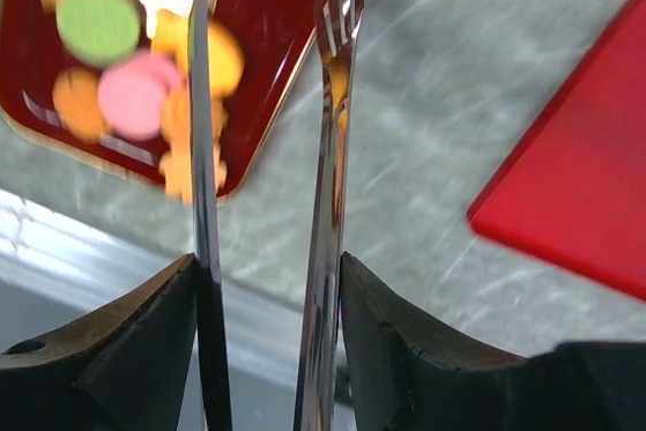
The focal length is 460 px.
For alignment with the tray seen at (265, 2), what lateral step should the arm take?
To be in line with the tray seen at (265, 2), the fingertips should slide 0.7 centimetres left.

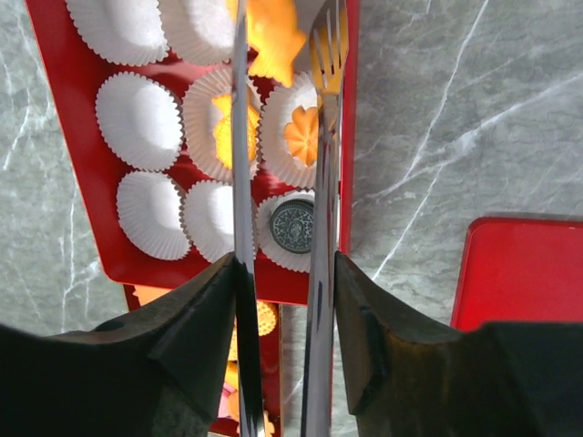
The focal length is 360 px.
For alignment with the tray seen at (76, 70), what lateral step should the arm take?
To be in line with the tray seen at (76, 70), the fingertips should slide 15.3 centimetres left.

